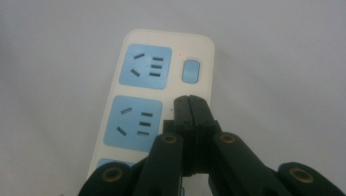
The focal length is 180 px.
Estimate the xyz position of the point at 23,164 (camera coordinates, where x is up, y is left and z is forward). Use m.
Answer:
(-0.053, 0.118, 0.140)

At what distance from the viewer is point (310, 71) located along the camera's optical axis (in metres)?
0.156

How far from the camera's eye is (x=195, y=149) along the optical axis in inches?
3.07

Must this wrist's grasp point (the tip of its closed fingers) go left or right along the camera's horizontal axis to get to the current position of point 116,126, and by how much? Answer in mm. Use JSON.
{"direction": "left", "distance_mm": 45}

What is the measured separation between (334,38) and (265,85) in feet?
0.276

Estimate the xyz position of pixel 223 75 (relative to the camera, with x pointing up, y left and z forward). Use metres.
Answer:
(0.020, -0.045, 0.157)

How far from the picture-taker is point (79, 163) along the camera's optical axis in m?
0.139

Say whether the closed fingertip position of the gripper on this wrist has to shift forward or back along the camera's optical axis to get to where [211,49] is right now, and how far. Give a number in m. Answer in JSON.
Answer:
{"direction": "forward", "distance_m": 0.021}

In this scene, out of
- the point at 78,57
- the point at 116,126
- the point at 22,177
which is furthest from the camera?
the point at 78,57

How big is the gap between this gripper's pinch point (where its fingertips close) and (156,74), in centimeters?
3.4

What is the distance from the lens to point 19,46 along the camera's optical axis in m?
0.174

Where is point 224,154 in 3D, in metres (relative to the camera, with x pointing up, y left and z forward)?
(-0.020, -0.018, 0.062)

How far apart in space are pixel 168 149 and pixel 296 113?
5.19 inches

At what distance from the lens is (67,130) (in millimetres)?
147

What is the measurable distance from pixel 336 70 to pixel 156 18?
0.563 feet

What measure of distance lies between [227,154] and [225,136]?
12 mm

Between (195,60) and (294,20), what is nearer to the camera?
(195,60)

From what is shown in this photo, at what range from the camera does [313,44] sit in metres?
0.164

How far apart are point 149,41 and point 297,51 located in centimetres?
13.6

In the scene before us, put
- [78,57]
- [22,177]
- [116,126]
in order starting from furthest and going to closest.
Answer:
[78,57] → [22,177] → [116,126]

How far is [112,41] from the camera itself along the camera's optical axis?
0.565 ft

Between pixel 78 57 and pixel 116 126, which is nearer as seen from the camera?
pixel 116 126

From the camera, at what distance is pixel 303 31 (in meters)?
0.169

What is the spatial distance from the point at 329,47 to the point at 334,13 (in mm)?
41

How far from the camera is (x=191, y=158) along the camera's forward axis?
0.079 meters

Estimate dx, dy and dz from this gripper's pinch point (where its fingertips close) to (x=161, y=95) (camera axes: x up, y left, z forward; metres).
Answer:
(0.008, 0.017, 0.010)

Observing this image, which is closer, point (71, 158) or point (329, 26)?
point (71, 158)
